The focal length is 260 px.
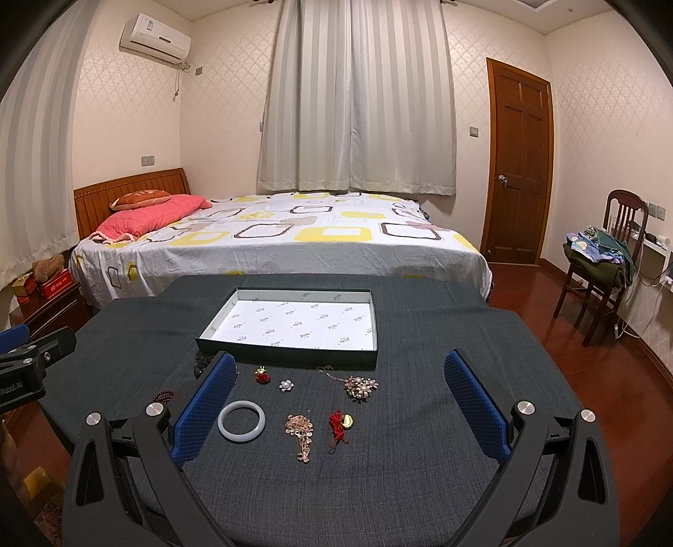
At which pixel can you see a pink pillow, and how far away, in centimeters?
[147, 216], 117.3 centimeters

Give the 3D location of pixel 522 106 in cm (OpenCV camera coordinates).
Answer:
(173.0, -166.6, 154.5)

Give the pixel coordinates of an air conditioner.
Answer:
(155, 38)

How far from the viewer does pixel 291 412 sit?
32.6 centimetres

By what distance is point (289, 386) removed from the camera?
365 mm

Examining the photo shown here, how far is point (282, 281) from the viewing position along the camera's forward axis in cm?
74.7

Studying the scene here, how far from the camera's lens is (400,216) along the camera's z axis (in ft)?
4.115

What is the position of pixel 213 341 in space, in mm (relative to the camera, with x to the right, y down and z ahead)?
(-223, 104, 408)

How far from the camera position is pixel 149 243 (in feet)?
3.046

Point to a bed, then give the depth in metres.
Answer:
(277, 240), 0.842 metres

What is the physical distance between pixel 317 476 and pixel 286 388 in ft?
0.497

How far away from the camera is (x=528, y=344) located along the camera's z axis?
42.1cm

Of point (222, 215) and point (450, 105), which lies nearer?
point (222, 215)

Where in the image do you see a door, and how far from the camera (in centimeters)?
[519, 160], 178.9 centimeters

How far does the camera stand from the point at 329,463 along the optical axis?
25.4 centimetres

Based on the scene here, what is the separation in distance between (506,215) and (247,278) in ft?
7.707

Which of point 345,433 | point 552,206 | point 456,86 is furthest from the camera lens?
point 552,206

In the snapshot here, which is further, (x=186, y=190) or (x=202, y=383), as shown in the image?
(x=186, y=190)

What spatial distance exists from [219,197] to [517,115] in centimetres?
295.6

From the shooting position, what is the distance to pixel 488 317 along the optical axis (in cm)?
51.8

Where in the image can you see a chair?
(601, 269)

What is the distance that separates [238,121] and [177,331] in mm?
2156
